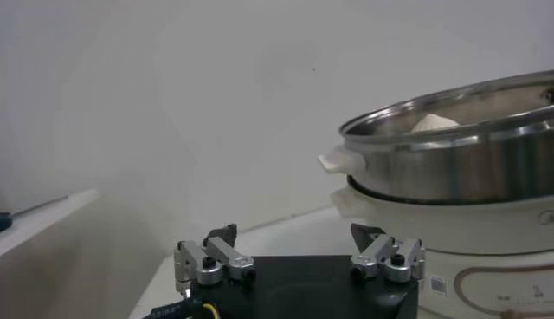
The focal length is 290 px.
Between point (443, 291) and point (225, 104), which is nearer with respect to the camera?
point (443, 291)

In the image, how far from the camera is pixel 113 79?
595 millimetres

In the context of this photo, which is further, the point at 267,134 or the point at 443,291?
the point at 267,134

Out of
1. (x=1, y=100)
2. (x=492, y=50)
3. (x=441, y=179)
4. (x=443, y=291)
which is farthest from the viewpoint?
(x=492, y=50)

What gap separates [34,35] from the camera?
56.2cm

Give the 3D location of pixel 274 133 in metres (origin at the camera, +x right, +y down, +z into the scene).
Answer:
(-0.011, -0.064, 0.650)

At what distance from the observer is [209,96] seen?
2.036 feet

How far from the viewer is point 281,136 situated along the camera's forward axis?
0.652 m

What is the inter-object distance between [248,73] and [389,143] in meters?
0.421

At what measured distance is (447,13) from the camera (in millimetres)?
620

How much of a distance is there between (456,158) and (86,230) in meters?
0.749

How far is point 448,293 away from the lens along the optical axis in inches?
10.96

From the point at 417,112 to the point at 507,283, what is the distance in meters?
0.286

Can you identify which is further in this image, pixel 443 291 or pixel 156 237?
pixel 156 237

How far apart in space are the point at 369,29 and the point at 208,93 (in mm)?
378

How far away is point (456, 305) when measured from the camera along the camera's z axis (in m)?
0.277

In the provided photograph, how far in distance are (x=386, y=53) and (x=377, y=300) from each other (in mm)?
619

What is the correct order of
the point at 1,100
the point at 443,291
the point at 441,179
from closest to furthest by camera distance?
the point at 441,179
the point at 443,291
the point at 1,100

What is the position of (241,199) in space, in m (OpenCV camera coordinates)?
(-0.090, 0.089, 0.677)

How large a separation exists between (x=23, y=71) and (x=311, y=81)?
0.594 meters

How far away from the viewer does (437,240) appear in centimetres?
27.3

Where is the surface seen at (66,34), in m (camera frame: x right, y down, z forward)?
(-0.431, -0.257, 0.568)

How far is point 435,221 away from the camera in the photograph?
268 millimetres
